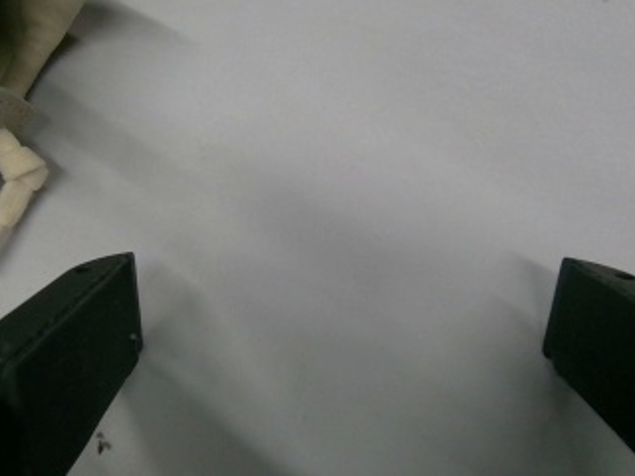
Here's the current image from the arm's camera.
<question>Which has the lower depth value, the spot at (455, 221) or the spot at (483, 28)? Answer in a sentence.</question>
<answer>Checking the spot at (455, 221) against the spot at (483, 28), the one with less depth is the spot at (455, 221).</answer>
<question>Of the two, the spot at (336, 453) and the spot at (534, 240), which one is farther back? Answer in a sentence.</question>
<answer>Between the spot at (336, 453) and the spot at (534, 240), the greater distance from the camera belongs to the spot at (534, 240).</answer>
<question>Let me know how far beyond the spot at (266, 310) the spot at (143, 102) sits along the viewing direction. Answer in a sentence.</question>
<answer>Subtracting the depth of the spot at (266, 310) from that of the spot at (143, 102) gives 27 mm.</answer>
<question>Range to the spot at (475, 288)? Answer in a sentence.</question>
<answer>The spot at (475, 288) lies at roughly 109 mm from the camera.</answer>
